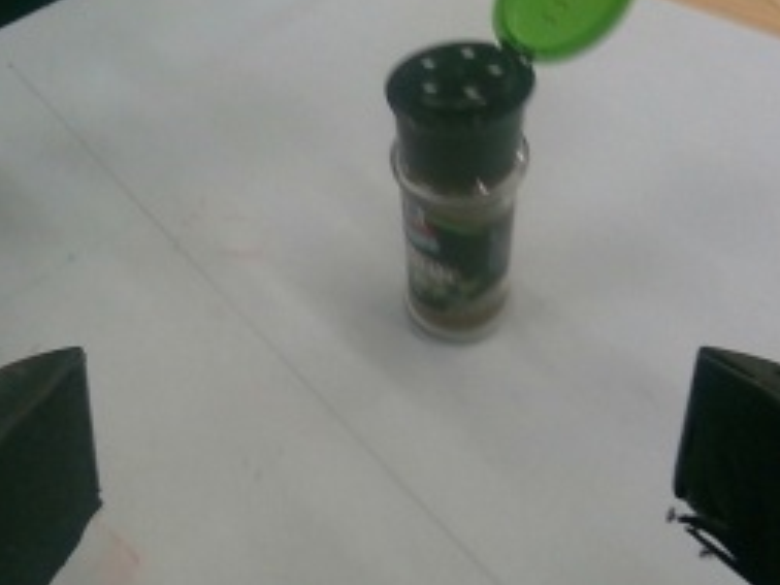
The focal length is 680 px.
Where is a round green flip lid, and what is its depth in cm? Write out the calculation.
Pixel: (558, 7)
Edges: (496, 15), (620, 15)
Apparent span = 620 - 496 = 124 px
Actual span ≈ 3.4 cm
Depth = focal length * actual span / apparent span = 680 * 3.4 / 124 = 18.6 cm
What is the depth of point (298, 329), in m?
0.276
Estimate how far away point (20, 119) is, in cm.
39.5
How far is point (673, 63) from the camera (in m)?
0.337
